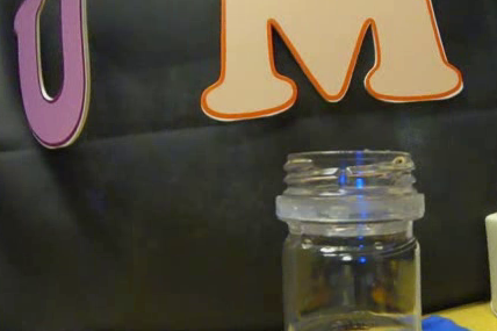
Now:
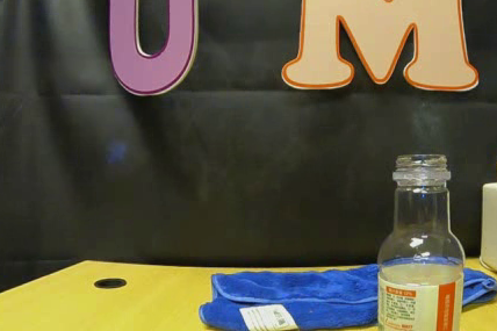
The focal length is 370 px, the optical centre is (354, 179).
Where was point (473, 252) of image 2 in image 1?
[479, 300]
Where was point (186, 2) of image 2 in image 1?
[76, 27]
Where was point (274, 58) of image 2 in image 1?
[193, 85]
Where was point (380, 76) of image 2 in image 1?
[333, 91]
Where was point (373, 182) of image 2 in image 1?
hidden
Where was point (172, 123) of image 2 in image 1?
[87, 180]
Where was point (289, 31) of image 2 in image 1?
[210, 49]
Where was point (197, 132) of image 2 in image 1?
[115, 189]
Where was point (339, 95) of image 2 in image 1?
[283, 124]
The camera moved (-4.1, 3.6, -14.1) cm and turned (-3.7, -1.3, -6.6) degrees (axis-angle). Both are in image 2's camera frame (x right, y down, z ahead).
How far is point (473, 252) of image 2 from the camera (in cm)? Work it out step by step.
Match in image 1: (479, 300)
Lens distortion: too large to triangulate
Depth by eye ≈ 64.4 cm
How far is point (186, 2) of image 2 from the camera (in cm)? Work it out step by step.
Match in image 1: (76, 27)
Lens distortion: too large to triangulate
Depth by eye ≈ 42.6 cm
